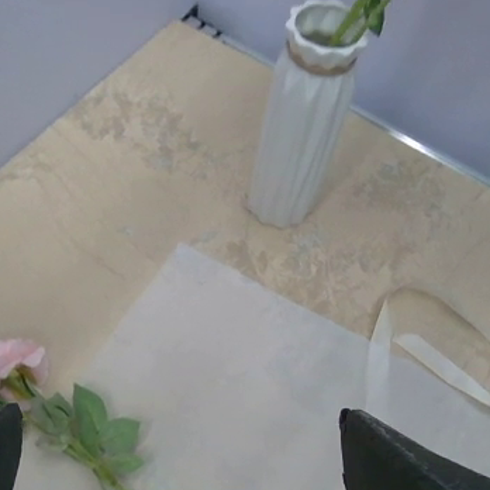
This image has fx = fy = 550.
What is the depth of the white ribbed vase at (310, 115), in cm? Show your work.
True size ≈ 7.6 cm
Opposite edges: (267, 99), (341, 127)
Size in pixels = √((341 − 267)² + (127 − 99)²) = 79 px
Distance = focal length × true size / size in pixels = 550 × 7.6 / 79 = 52.9 cm
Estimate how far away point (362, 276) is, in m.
0.640
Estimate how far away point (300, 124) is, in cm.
51.4
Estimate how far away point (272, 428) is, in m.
0.557
